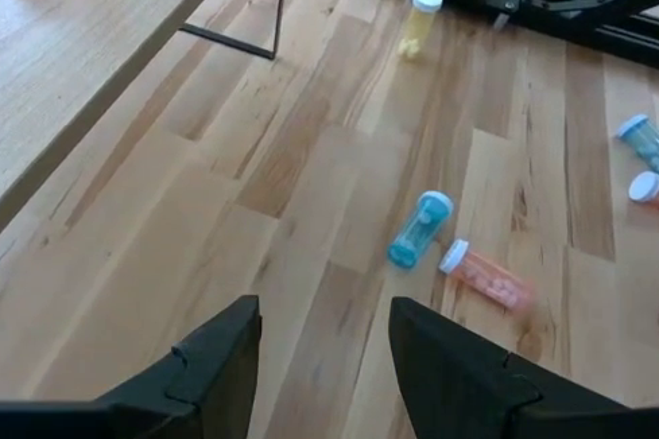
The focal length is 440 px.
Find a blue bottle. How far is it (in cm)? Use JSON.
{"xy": [411, 244], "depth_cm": 32.0}
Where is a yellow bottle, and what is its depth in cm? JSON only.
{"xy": [417, 38], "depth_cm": 44.0}
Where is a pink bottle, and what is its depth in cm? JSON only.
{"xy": [465, 265], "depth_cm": 31.6}
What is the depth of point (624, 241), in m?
0.36
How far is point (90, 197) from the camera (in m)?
0.33
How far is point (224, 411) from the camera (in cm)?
6.7
